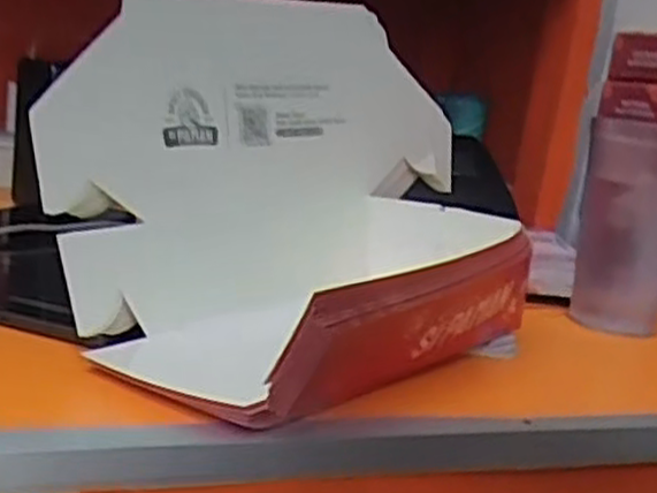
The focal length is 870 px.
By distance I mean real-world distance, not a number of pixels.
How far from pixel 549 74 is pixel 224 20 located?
0.458 meters

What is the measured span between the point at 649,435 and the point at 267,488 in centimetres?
19.9

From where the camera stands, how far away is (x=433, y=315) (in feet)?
1.387

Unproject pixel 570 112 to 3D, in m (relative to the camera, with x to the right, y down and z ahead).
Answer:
(0.261, -0.145, 0.933)

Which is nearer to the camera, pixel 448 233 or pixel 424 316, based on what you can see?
pixel 424 316

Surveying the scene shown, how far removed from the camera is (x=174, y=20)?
0.549m

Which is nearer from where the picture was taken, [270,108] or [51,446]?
[51,446]

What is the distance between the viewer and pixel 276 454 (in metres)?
0.364

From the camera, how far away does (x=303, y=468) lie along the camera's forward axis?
0.372m

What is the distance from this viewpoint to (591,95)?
943 mm

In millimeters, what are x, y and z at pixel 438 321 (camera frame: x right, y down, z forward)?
(55, 38, 431)

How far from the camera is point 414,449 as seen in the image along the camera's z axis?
1.269 ft

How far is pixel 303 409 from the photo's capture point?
39.3cm

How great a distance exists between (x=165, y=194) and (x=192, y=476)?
260 millimetres

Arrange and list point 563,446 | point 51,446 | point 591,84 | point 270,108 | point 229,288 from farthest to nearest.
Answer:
point 591,84
point 229,288
point 270,108
point 563,446
point 51,446

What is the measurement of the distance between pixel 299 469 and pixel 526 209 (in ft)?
2.162

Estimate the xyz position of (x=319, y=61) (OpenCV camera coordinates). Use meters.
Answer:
(-0.007, -0.143, 0.675)

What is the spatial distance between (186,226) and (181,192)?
1.44 inches

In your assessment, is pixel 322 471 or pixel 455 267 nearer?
pixel 322 471

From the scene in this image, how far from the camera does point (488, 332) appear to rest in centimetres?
51.1

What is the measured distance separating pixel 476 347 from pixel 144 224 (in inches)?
9.49

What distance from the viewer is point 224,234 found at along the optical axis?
61.4cm

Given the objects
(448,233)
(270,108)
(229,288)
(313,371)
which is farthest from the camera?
(229,288)
